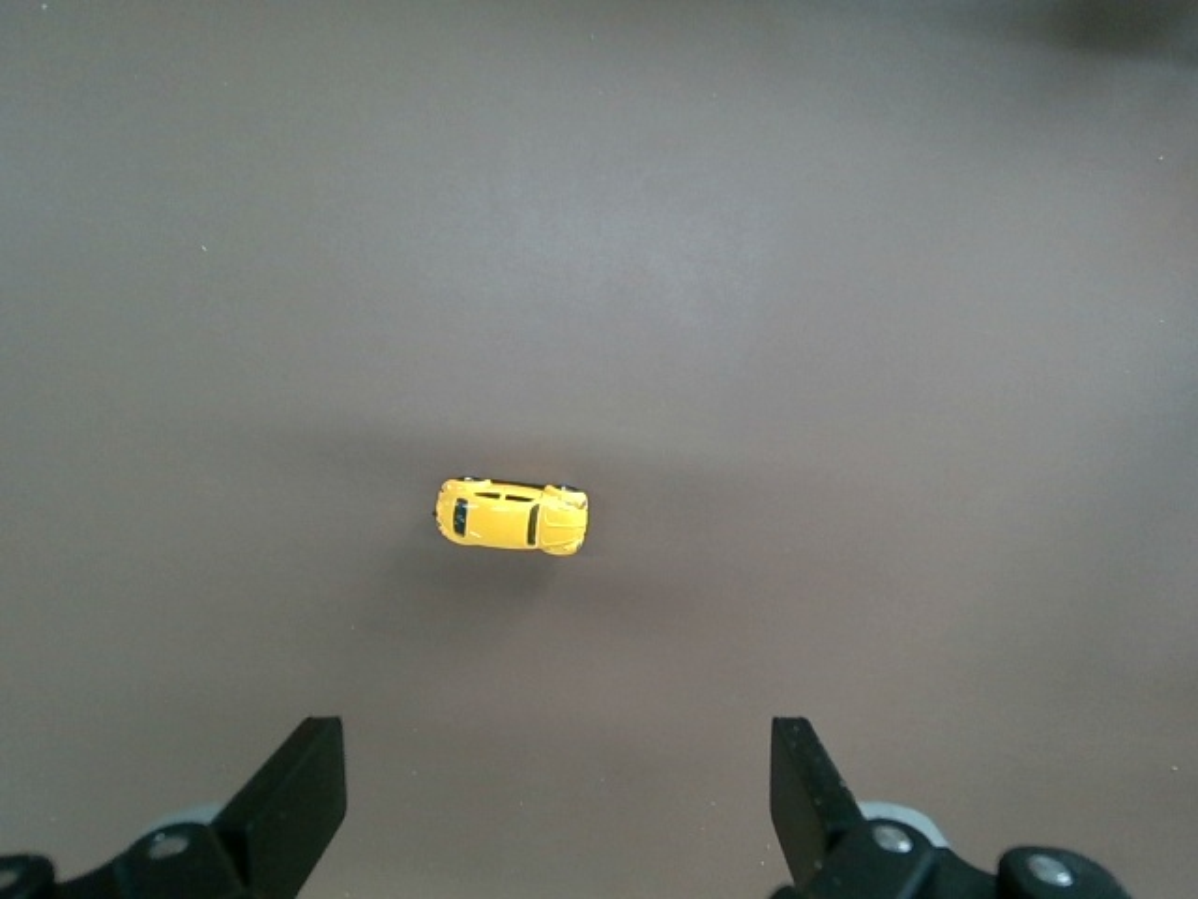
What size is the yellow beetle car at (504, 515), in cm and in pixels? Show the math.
Real span ~ 10.5 cm
Endpoints: (435, 510), (586, 522)
Span in the image = sqrt((586 - 435)**2 + (522 - 510)**2) = 151 px
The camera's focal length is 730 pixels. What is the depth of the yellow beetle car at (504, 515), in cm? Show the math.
Depth = focal length * real span / span in the image = 730 * 10.5 / 151 = 50.8 cm
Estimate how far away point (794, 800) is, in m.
0.131
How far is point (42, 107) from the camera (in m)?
0.467
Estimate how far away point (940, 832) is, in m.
0.590
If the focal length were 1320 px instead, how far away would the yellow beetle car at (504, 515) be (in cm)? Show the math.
Depth = focal length * real span / span in the image = 1320 * 10.5 / 151 = 91.8 cm
